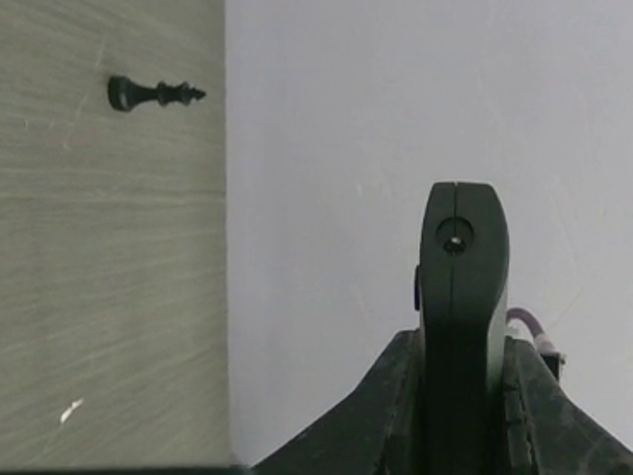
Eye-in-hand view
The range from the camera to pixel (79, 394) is 52 cm.
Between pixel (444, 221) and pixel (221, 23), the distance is 70 cm.
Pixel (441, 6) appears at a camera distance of 75 cm.
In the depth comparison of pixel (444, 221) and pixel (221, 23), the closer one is pixel (444, 221).
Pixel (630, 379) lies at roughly 73 cm from the camera.
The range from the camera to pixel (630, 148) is 72 cm.
